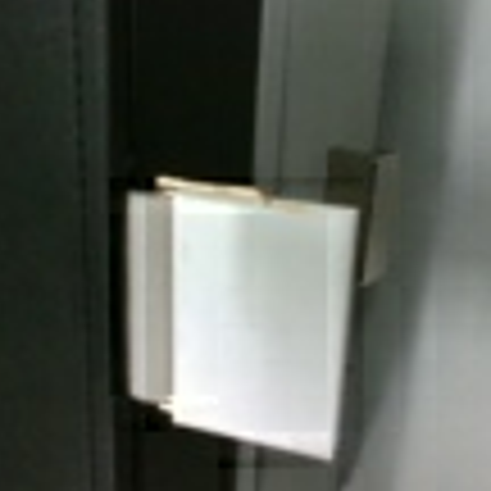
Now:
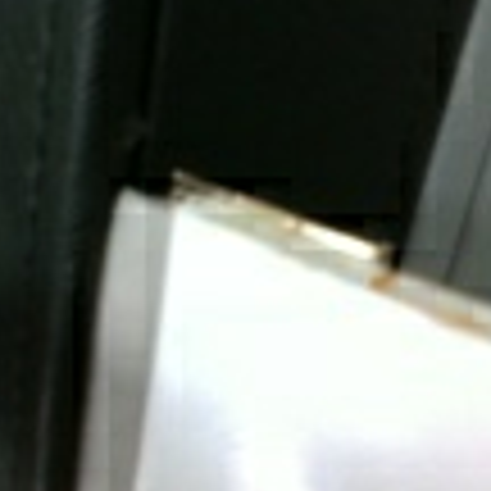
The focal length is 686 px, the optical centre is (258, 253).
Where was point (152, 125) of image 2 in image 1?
[136, 158]
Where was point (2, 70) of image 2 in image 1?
[42, 145]
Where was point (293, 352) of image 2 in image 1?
[239, 238]
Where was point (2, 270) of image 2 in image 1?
[59, 249]
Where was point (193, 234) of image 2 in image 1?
[184, 203]
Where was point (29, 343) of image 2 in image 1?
[89, 281]
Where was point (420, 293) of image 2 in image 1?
[282, 203]
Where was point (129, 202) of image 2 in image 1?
[135, 197]
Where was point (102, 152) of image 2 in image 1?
[118, 176]
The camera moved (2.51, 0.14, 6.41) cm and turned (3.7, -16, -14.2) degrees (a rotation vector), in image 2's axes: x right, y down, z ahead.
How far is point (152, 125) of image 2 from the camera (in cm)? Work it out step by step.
In image 1: (136, 158)
Lens distortion: small
Corrected for the turn = (136, 158) rotated by (-3.7, 16, 14.2) degrees = (349, 200)
Disparity in x = 349 - 152 = 197 px
Pixels from centre = 349 - 258 = 91 px
Depth = (focal length * move right - pixels from centre * move ahead) / disparity = (686 * 2.51 - 91 * 6.41) / 197 = (1721.86 - 583.31) / 197 = 1138.55 / 197 = 5.8 cm
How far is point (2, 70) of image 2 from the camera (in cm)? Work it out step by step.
In image 1: (42, 145)
Lens distortion: small
Corrected for the turn = (42, 145) rotated by (-3.7, 16, 14.2) degrees = (265, 169)
Disparity in x = 265 - 2 = 263 px
Pixels from centre = 265 - 258 = 7 px
Depth = (focal length * move right - pixels from centre * move ahead) / disparity = (686 * 2.51 - 7 * 6.41) / 263 = (1721.86 - 44.87) / 263 = 1676.99 / 263 = 6.4 cm
